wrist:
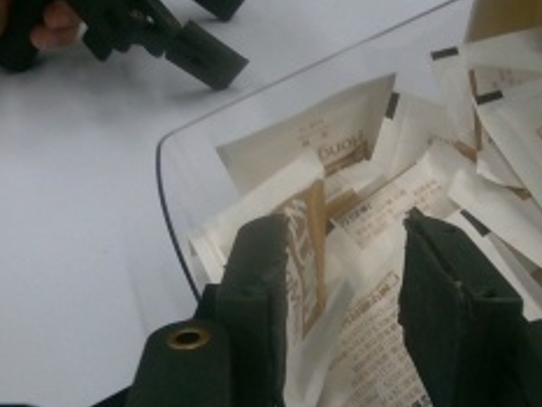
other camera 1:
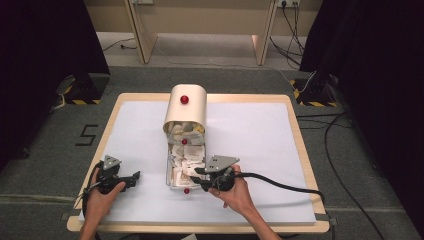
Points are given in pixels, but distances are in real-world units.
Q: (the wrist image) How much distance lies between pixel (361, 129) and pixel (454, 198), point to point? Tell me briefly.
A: They're about 5.1 centimeters apart.
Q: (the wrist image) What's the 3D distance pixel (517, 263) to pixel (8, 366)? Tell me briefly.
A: My estimate is 17.0 centimeters.
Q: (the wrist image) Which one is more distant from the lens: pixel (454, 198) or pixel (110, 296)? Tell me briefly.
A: Pixel (110, 296) is more distant.
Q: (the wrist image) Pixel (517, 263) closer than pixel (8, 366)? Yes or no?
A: yes
